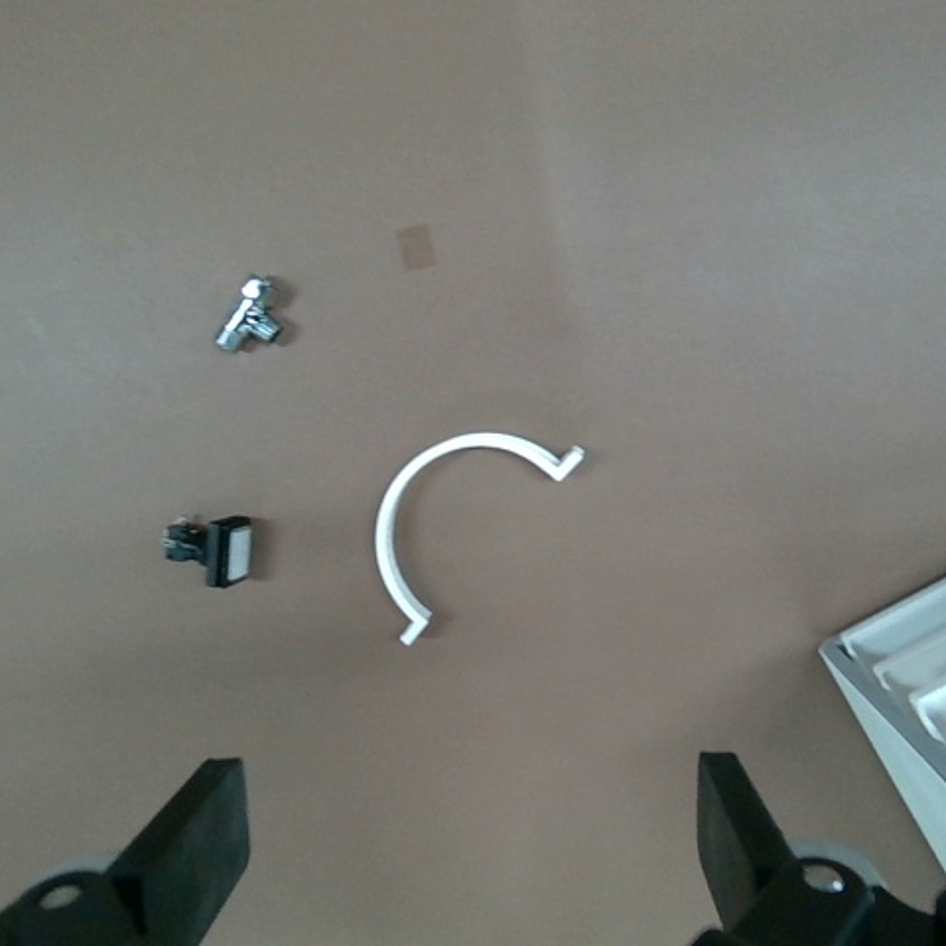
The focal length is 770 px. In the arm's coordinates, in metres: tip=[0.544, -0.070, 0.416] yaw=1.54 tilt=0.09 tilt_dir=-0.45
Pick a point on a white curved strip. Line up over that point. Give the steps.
White curved strip: at (554, 468)
Where the gripper would land: (530, 471)
Error right in the image: about 0.019 m
Error up in the image: about 0.006 m
Image right, in the arm's axes = (cos(yaw), sin(yaw)) = (cos(1.54), sin(1.54)) = (0.031, 1.000)
Image up, in the arm's axes = (-sin(yaw), cos(yaw)) = (-1.000, 0.031)
Move = error right * image right + error up * image up = 0.019 * (0.031, 1.000) + 0.006 * (-1.000, 0.031) = (-0.005, 0.019) m
New position = tip + move = (0.544, -0.070) + (-0.005, 0.019) = (0.539, -0.051) m
Distance to move = sqrt((-0.005)^2 + 0.019^2) = 0.01965 m
Lined up to begin with (within 0.02 m)? 0.01965 < 0.02, so yes
